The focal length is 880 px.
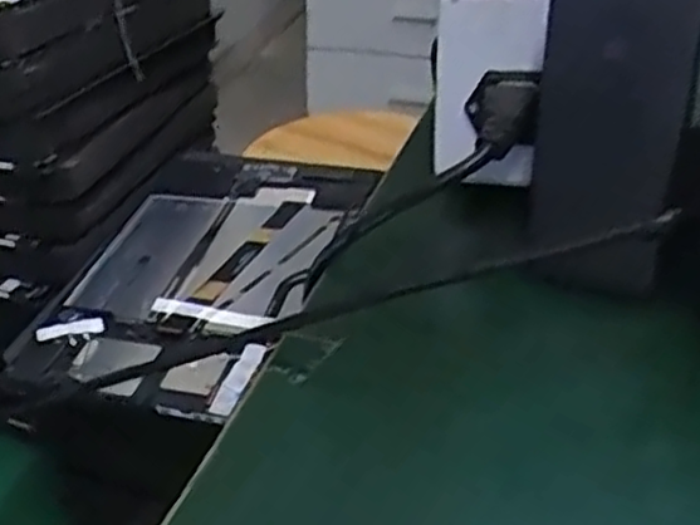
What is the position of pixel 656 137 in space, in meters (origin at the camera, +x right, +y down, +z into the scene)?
(0.095, -0.039, 0.307)

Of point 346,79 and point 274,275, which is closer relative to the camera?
point 274,275

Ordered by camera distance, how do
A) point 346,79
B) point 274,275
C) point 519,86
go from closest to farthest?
point 519,86
point 274,275
point 346,79

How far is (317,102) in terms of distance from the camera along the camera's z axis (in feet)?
5.148

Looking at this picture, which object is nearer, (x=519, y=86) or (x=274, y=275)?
(x=519, y=86)

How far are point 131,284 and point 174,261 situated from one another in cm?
3.2

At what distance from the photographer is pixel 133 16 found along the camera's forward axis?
53.7cm

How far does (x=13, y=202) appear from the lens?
1.688 ft

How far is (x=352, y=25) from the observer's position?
1.487 m

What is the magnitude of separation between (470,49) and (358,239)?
3.81 inches

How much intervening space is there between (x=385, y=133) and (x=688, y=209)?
88.4 centimetres

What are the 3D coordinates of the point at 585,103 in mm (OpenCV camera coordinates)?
(80, -55, 335)

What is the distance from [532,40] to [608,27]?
0.069 metres

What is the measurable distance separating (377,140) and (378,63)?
1.152 feet

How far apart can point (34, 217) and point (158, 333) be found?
128 millimetres

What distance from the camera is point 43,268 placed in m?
0.524

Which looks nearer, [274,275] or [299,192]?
[274,275]

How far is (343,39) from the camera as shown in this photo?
1498 mm

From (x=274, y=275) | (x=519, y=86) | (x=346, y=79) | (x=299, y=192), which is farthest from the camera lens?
(x=346, y=79)

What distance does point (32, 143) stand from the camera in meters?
0.488

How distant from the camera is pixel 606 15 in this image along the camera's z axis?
307 millimetres

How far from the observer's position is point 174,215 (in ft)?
1.824

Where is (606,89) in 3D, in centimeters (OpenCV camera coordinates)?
(8.3, -5.7, 32.0)
